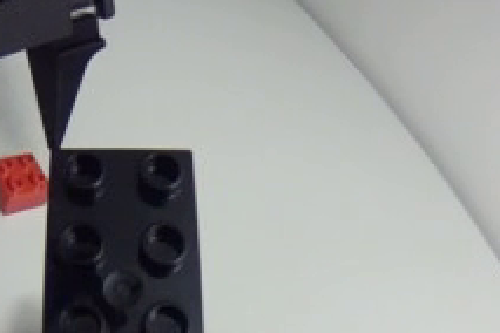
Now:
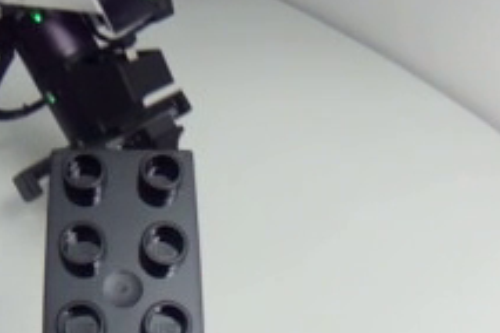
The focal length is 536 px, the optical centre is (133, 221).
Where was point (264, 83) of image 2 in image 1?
[186, 6]
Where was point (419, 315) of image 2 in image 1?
[293, 281]
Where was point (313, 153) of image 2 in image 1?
[220, 90]
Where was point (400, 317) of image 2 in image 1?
[275, 279]
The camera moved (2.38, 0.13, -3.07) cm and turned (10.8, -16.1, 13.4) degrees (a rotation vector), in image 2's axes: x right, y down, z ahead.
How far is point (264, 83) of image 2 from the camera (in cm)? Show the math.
Same point in image 1: (186, 6)
Lens distortion: too large to triangulate
Depth ~ 65.6 cm
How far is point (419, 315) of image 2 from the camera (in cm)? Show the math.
Same point in image 1: (293, 281)
Lens distortion: too large to triangulate
Depth ~ 37.5 cm
